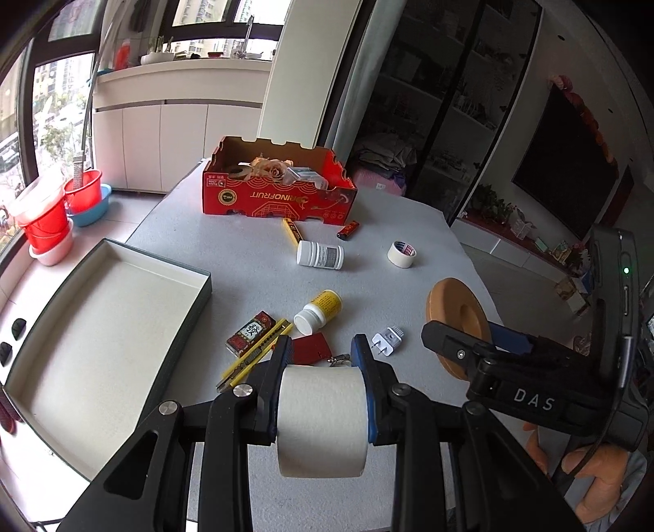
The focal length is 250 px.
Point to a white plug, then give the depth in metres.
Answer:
[387,339], 0.320 metres

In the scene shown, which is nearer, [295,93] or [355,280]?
[355,280]

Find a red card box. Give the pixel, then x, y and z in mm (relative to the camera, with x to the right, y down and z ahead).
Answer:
[249, 332], at (-84, 63, 286)

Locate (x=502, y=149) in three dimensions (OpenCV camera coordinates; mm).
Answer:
(1402, -998, 1361)

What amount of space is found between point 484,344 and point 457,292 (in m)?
0.071

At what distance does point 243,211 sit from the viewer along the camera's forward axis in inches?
17.83

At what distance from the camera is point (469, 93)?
1034mm

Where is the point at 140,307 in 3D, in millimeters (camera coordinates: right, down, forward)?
(-233, 36, 264)

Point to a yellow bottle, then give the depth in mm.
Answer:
(319, 311), 306 mm

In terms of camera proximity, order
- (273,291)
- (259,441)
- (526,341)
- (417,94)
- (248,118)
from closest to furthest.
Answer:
(259,441), (526,341), (273,291), (248,118), (417,94)

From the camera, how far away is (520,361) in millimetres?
94

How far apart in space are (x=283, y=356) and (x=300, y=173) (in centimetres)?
45.7

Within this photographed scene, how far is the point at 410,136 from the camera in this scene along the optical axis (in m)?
1.280

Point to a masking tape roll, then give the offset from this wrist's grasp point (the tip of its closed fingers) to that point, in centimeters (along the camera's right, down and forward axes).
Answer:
(402, 253), offset (17.1, -8.8, 37.1)

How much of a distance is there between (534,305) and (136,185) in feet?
10.528

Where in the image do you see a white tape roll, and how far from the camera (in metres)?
(321, 416), 0.074 metres

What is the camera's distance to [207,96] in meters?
0.888

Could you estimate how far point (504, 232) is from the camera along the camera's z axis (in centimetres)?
175.9

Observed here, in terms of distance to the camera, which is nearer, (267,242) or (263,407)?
(263,407)

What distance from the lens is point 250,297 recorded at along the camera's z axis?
334 millimetres

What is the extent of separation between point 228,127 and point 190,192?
79.3 cm

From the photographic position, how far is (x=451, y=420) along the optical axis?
0.067 meters

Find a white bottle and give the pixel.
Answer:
(321,255)
